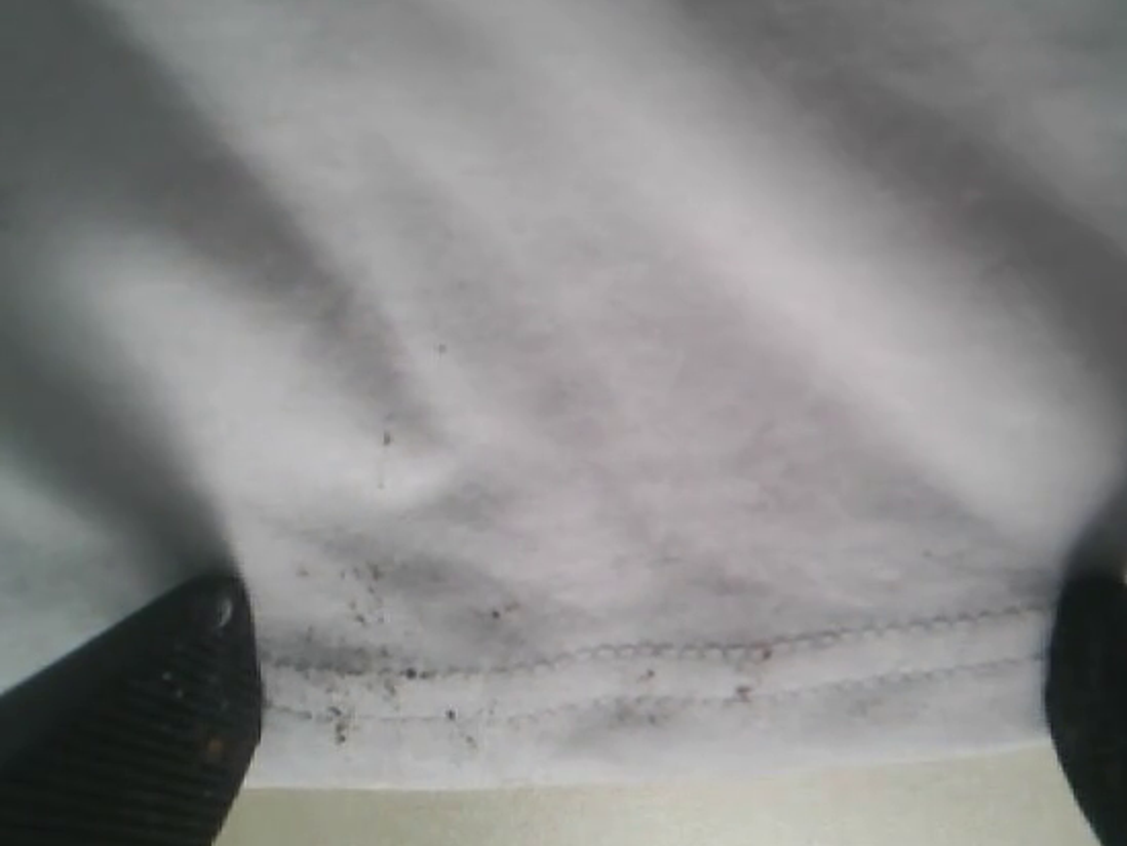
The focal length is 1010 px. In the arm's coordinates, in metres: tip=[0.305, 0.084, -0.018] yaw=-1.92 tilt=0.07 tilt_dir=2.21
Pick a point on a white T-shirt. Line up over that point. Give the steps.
White T-shirt: pixel (649, 327)
Where the gripper would land: (667, 644)
Error right in the image: about -0.004 m
Error up in the image: about 0.040 m
Image right, in the arm's axes = (cos(yaw), sin(yaw)) = (cos(-1.92), sin(-1.92)) = (-0.342, -0.940)
Image up, in the arm's axes = (-sin(yaw), cos(yaw)) = (0.940, -0.342)
Move = error right * image right + error up * image up = -0.004 * (-0.342, -0.940) + 0.040 * (0.940, -0.342) = (0.039, -0.010) m
Goal = tip + move = (0.305, 0.084) + (0.039, -0.010) = (0.344, 0.074) m
Distance to move = sqrt(0.039^2 + (-0.010)^2) = 0.040 m
Already lined up (within 0.02 m)? 0.040 >= 0.02, so no
